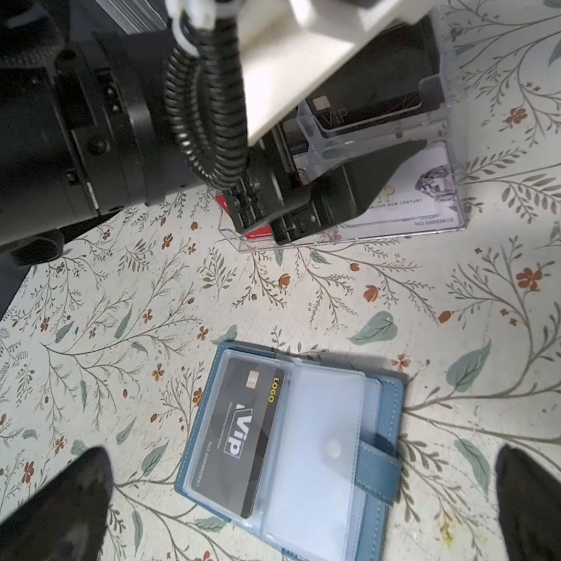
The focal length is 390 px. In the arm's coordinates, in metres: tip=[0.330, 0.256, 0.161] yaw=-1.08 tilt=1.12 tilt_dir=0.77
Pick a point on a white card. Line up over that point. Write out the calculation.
White card: at (419, 191)
Where the gripper would land: (443, 495)
Gap right in the picture: about 0.025 m (as if seen from straight overhead; perspective puts the point's pixel left of the landing spot)
Gap up in the picture: about 0.153 m
Picture right, in the arm's axes = (cos(yaw), sin(yaw)) = (cos(-1.08), sin(-1.08)) = (0.471, -0.882)
Picture up, in the arm's axes = (-sin(yaw), cos(yaw)) = (0.882, 0.471)
Move = gap right * picture right + gap up * picture up = 0.025 * (0.471, -0.882) + 0.153 * (0.882, 0.471) = (0.147, 0.050) m
Goal = tip + move = (0.330, 0.256) + (0.147, 0.050) = (0.477, 0.306) m
Distance to move = sqrt(0.147^2 + 0.050^2) = 0.155 m
Lined up before moving (within 0.02 m)? 0.155 >= 0.02, so no
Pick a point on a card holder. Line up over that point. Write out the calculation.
Card holder: at (314, 516)
Where the gripper would land: (443, 495)
Gap right in the picture: about -0.070 m
Gap up in the picture: about -0.008 m
Picture right, in the arm's axes = (cos(yaw), sin(yaw)) = (cos(-1.08), sin(-1.08)) = (0.471, -0.882)
Picture up, in the arm's axes = (-sin(yaw), cos(yaw)) = (0.882, 0.471)
Move = gap right * picture right + gap up * picture up = -0.070 * (0.471, -0.882) + (-0.008) * (0.882, 0.471) = (-0.040, 0.058) m
Goal = tip + move = (0.330, 0.256) + (-0.040, 0.058) = (0.290, 0.314) m
Distance to move = sqrt((-0.040)^2 + 0.058^2) = 0.070 m
Lined up before moving (within 0.02 m)? 0.070 >= 0.02, so no
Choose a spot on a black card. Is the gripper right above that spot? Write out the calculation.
Black card: at (245, 438)
Where the gripper would land: (443, 495)
Gap right in the picture: about -0.122 m
Gap up in the picture: about 0.035 m
Picture right, in the arm's axes = (cos(yaw), sin(yaw)) = (cos(-1.08), sin(-1.08)) = (0.471, -0.882)
Picture up, in the arm's axes = (-sin(yaw), cos(yaw)) = (0.882, 0.471)
Move = gap right * picture right + gap up * picture up = -0.122 * (0.471, -0.882) + 0.035 * (0.882, 0.471) = (-0.027, 0.124) m
Goal = tip + move = (0.330, 0.256) + (-0.027, 0.124) = (0.303, 0.380) m
Distance to move = sqrt((-0.027)^2 + 0.124^2) = 0.127 m
Lined up (within 0.02 m)? 0.127 >= 0.02, so no
